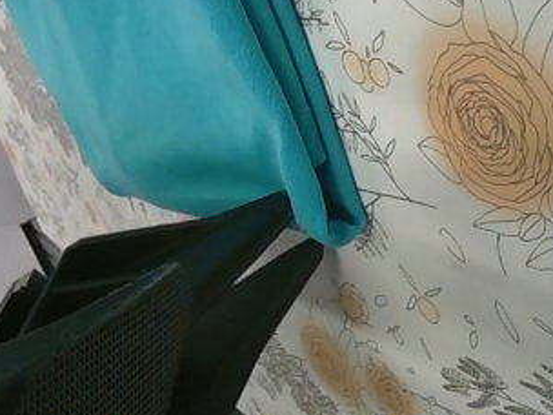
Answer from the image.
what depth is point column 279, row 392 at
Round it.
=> Depth: 38 centimetres.
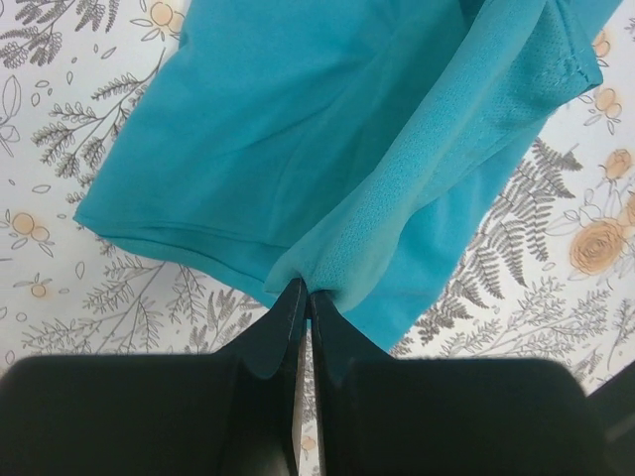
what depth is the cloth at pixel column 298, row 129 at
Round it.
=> Depth: 22 centimetres.
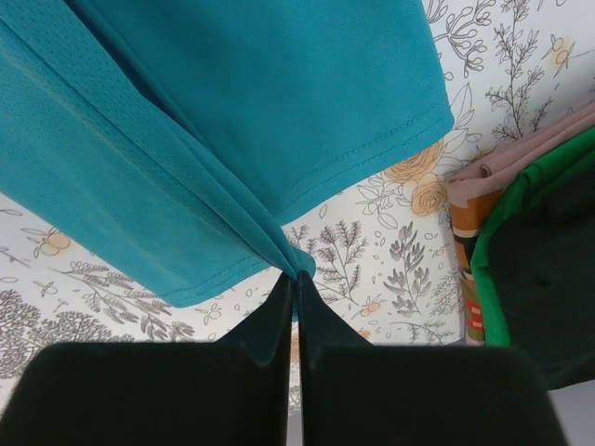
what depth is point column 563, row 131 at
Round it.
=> Depth: 21 centimetres.
